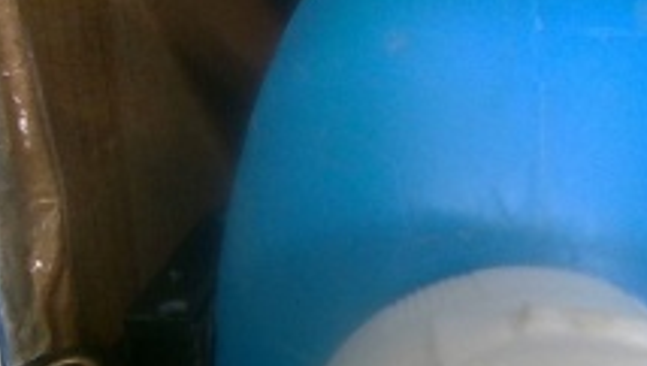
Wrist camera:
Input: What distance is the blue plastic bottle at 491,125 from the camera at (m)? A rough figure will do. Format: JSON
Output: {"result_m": 0.07}
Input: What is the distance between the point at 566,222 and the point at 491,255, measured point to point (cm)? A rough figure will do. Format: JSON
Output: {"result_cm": 1}
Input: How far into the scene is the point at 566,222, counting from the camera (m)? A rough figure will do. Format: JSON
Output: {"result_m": 0.07}
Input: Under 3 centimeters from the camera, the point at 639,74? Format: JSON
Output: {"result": false}
